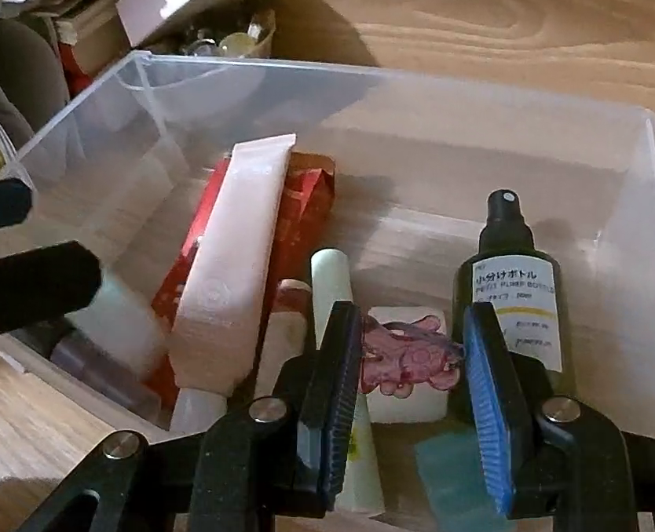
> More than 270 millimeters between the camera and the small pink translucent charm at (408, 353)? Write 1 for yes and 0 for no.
0
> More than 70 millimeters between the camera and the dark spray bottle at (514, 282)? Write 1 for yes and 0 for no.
1
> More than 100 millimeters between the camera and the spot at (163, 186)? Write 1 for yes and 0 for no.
1
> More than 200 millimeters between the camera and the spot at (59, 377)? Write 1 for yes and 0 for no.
0
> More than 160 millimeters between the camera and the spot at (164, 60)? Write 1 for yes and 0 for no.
1
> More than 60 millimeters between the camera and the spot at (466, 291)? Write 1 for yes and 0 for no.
1
